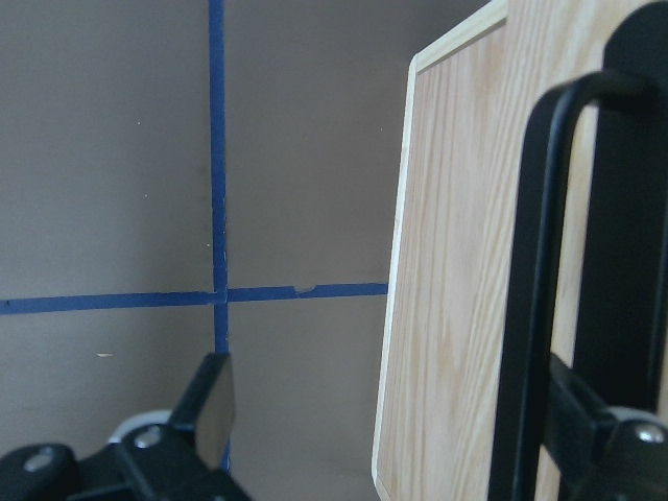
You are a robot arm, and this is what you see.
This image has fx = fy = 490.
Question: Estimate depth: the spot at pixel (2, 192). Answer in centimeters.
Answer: That's 31.5 centimeters.

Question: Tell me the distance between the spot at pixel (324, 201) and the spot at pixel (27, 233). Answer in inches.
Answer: About 7.9 inches, straight-line.

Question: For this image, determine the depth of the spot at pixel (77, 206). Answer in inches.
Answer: That's 12.9 inches.

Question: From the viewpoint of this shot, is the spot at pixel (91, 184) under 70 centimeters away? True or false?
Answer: true

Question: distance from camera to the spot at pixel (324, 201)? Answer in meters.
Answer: About 0.364 meters from the camera.

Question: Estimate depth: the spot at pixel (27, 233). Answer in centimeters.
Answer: The camera is 32.2 centimeters from the spot at pixel (27, 233).

